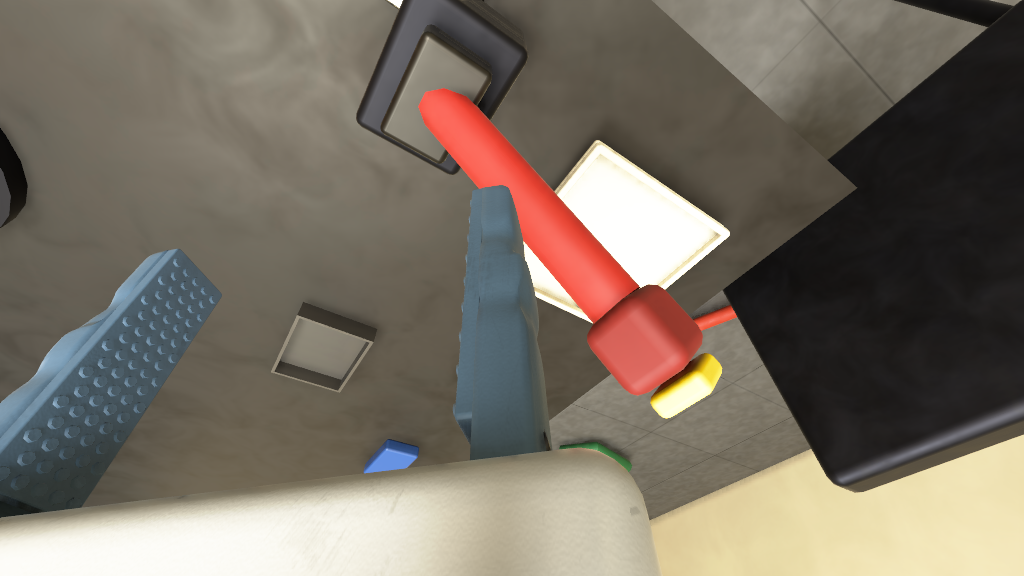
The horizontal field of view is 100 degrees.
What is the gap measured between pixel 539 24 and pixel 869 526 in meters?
2.730

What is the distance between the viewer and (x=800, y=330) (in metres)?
0.596

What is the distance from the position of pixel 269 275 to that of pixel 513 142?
0.259 meters

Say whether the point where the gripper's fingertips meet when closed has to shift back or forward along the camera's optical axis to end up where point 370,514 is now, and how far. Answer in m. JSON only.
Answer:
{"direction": "back", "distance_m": 0.082}

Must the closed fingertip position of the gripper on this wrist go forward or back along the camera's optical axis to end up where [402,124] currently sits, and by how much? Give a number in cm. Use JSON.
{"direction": "forward", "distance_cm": 10.2}

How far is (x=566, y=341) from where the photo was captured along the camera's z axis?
0.477 m

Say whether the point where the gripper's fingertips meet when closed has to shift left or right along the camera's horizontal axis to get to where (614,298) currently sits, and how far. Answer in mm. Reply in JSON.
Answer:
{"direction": "right", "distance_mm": 55}

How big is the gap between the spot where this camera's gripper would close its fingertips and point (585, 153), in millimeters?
201

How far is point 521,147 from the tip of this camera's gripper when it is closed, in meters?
0.206

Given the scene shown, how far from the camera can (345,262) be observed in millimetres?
393

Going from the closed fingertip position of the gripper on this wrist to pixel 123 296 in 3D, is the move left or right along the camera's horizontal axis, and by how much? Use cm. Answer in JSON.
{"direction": "left", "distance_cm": 10.1}

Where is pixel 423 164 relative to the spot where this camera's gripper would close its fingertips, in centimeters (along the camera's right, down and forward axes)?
(-5.7, -7.3, 19.5)

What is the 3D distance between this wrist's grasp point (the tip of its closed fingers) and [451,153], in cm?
10.8

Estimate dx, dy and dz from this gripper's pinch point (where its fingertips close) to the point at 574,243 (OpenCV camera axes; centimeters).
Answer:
(3.9, 0.1, 6.3)

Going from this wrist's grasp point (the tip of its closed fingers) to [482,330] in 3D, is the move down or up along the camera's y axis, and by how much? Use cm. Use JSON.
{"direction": "down", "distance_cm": 3.0}

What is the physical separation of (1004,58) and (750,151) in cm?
48.0

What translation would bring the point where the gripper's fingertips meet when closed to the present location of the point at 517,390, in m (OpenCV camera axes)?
(0.011, 0.039, -0.062)

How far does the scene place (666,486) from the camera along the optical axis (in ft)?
8.675

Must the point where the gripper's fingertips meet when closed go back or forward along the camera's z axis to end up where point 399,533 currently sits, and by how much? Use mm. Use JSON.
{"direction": "back", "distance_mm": 85}

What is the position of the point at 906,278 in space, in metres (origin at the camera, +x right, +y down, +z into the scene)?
(0.469, -0.011, 0.514)
